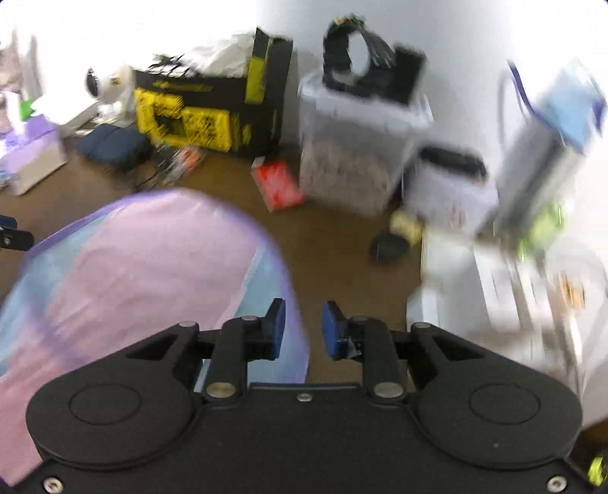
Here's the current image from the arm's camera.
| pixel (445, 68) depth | 24.6 centimetres |
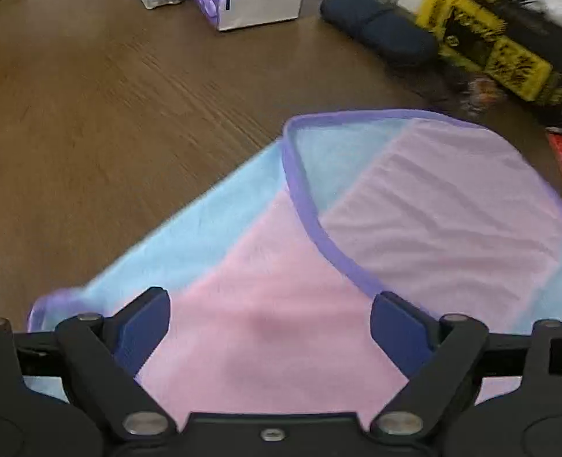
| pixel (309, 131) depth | 34.3 centimetres |
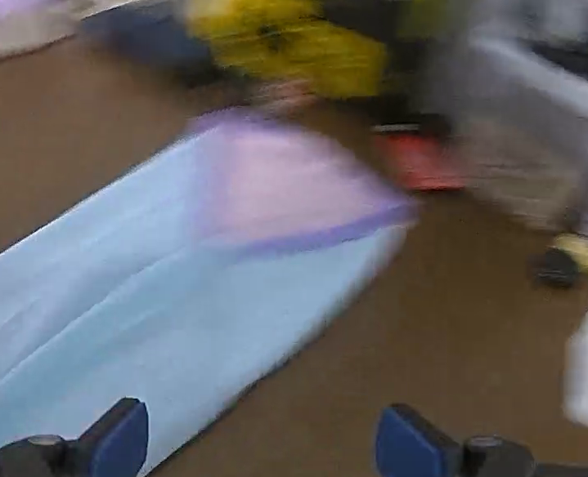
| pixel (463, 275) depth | 37.2 centimetres |
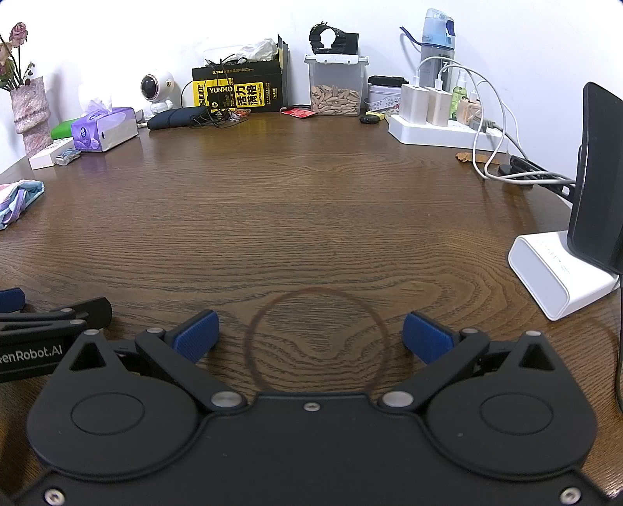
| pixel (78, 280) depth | 17.7 centimetres |
